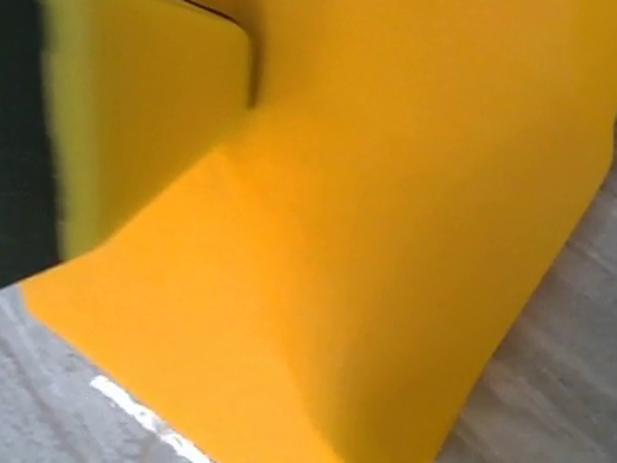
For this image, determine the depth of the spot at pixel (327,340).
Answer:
109 millimetres
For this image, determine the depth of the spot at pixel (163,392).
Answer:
133 millimetres
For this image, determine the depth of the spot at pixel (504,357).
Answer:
95 millimetres
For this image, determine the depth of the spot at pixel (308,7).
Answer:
99 millimetres
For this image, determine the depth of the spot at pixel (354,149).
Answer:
100 millimetres
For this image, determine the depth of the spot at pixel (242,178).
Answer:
112 millimetres
